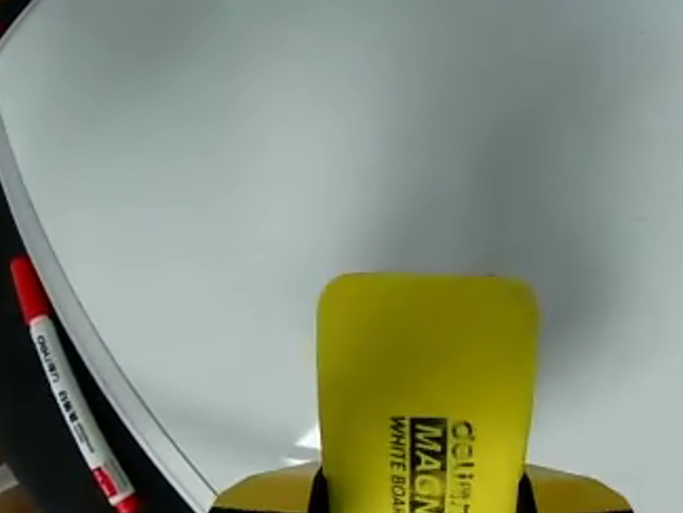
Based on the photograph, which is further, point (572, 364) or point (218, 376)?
point (218, 376)

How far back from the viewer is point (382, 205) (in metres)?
0.17

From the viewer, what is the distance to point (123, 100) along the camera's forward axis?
0.20m

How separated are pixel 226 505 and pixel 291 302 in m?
0.10

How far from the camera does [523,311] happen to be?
0.09 meters

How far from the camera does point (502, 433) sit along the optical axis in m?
0.08

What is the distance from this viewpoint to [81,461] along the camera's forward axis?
0.620ft

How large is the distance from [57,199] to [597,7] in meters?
0.29

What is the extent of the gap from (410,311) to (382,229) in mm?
85

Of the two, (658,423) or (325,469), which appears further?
(658,423)

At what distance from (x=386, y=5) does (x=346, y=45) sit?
2.8 centimetres

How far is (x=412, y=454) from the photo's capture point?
0.09 m

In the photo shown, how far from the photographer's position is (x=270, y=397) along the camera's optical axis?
0.17 m

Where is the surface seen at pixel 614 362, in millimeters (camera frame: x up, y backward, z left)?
(-42, -151, -108)

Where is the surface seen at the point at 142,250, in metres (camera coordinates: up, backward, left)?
(0.004, -0.189, 0.092)

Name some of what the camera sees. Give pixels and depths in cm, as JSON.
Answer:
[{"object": "yellow eraser", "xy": [426, 440], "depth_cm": 8.4}]

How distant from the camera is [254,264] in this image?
179mm

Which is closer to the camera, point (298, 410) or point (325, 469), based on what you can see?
point (325, 469)
